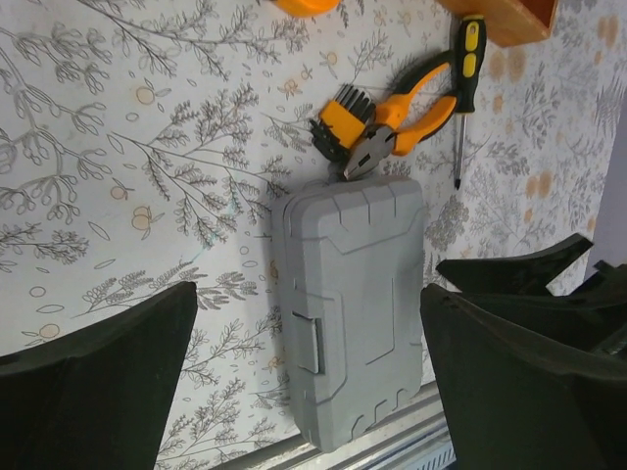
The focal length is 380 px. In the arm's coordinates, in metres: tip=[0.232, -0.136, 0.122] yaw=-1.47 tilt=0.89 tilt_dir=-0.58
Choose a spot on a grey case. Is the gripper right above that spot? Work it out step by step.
Grey case: pixel (347, 239)
Where the gripper would land: (195, 236)
Offset right in the image ~ 0.081 m
Offset up in the image ~ -0.003 m
Image right, in the arm's axes = (cos(yaw), sin(yaw)) = (cos(-1.47), sin(-1.47)) = (0.101, -0.995)
Image up, in the arm's axes = (-sin(yaw), cos(yaw)) = (0.995, 0.101)
Move = offset right * image right + offset up * image up = 0.081 * (0.101, -0.995) + (-0.003) * (0.995, 0.101) = (0.005, -0.081) m
New position = tip + move = (0.232, -0.136) + (0.005, -0.081) = (0.237, -0.217) m
Distance to move = sqrt(0.005**2 + (-0.081)**2) = 0.081 m
Lined up (within 0.02 m)? 0.081 >= 0.02, so no
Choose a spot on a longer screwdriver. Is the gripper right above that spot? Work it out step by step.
Longer screwdriver: pixel (471, 34)
Where the gripper would land: (195, 236)
Offset right in the image ~ 0.248 m
Offset up in the image ~ 0.154 m
Image right, in the arm's axes = (cos(yaw), sin(yaw)) = (cos(-1.47), sin(-1.47)) = (0.101, -0.995)
Image up, in the arm's axes = (-sin(yaw), cos(yaw)) = (0.995, 0.101)
Move = offset right * image right + offset up * image up = 0.248 * (0.101, -0.995) + 0.154 * (0.995, 0.101) = (0.178, -0.231) m
New position = tip + move = (0.232, -0.136) + (0.178, -0.231) = (0.410, -0.367) m
Distance to move = sqrt(0.178**2 + (-0.231)**2) = 0.292 m
Lined up (within 0.02 m)? 0.292 >= 0.02, so no
